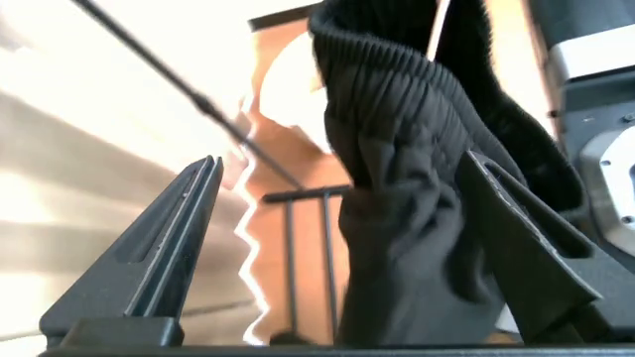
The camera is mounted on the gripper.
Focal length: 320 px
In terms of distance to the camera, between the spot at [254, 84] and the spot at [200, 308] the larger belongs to the spot at [254, 84].
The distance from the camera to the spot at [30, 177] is 63 centimeters.
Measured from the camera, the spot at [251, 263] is 145 centimeters away.
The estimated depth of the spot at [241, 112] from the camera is 158 centimeters.
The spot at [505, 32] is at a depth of 140 centimeters.
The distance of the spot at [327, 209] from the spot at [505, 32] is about 109 centimeters.
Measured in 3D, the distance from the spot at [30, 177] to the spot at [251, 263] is 95 centimeters.
